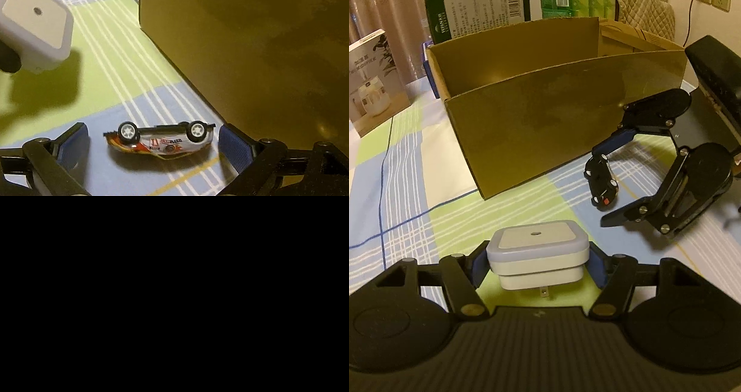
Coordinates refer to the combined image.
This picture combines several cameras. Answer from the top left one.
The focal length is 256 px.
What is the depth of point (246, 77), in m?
0.132
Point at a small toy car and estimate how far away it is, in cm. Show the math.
Pixel: (159, 139)
Opposite edges: (107, 141), (213, 139)
Span in pixels = sqrt((213 - 107)^2 + (141 - 139)^2) = 106 px
Actual span: about 5.7 cm
Depth = focal length * actual span / span in pixels = 256 * 5.7 / 106 = 13.8 cm
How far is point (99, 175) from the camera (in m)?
0.137
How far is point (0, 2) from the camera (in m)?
0.130
